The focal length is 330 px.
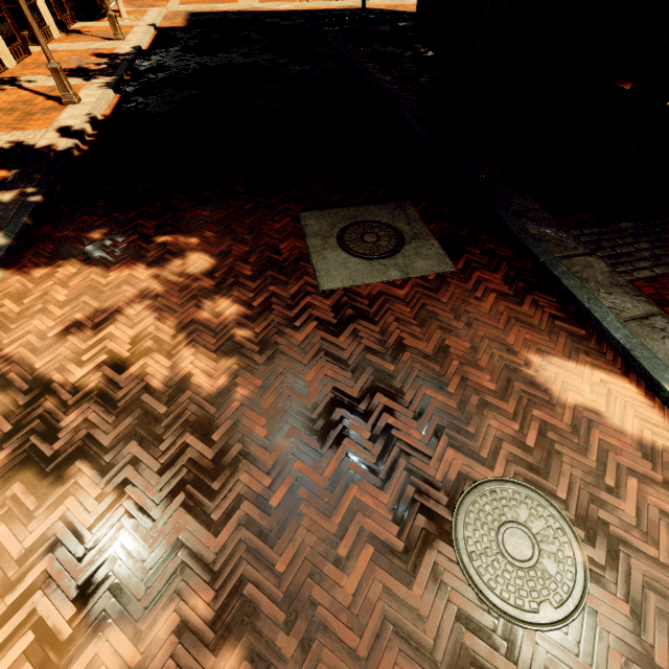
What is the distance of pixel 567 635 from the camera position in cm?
239

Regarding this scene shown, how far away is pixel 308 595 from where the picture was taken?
8.29ft

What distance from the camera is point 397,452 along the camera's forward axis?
3.22m

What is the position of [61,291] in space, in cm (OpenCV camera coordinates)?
(-378, -60, 462)

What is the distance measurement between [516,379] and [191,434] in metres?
3.52

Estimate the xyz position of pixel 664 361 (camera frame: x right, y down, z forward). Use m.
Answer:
(3.68, 0.30, 3.73)

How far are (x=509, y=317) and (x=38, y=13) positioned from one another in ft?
70.2

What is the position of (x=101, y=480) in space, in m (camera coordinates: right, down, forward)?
(-2.12, 1.33, 3.05)

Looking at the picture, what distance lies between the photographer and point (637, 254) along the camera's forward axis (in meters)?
4.95

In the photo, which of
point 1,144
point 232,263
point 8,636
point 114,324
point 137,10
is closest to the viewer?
point 8,636

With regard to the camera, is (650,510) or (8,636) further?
(650,510)

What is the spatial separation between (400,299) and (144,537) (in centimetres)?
373

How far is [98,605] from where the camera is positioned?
2.48 m

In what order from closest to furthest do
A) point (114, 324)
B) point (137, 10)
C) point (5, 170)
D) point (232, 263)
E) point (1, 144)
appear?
point (114, 324) < point (232, 263) < point (5, 170) < point (1, 144) < point (137, 10)

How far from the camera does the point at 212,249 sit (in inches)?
206

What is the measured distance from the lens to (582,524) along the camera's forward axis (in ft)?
9.30

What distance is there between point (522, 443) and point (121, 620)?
3.63 m

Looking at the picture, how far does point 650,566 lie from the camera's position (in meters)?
2.65

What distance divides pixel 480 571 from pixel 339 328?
272 cm

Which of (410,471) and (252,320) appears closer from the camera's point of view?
(410,471)

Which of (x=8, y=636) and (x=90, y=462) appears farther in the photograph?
(x=90, y=462)

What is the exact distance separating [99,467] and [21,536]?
2.24ft

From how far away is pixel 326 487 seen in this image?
301cm
